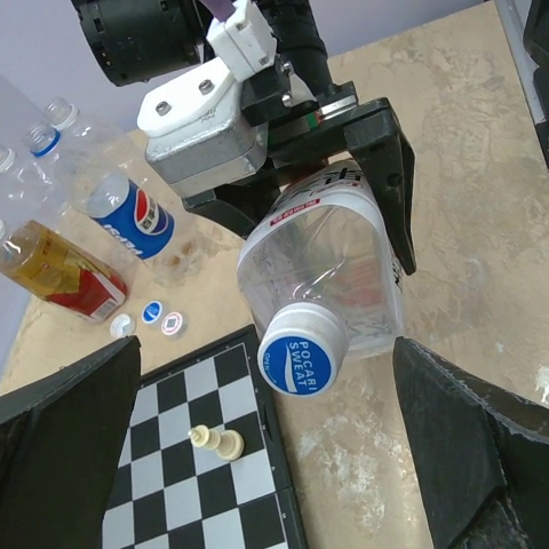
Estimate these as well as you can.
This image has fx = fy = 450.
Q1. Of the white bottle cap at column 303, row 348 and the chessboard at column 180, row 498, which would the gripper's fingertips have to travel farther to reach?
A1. chessboard

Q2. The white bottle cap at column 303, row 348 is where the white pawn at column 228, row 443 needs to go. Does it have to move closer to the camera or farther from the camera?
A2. closer

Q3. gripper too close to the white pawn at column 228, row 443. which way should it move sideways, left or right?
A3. right

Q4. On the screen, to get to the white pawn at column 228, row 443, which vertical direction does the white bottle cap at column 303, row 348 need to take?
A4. down

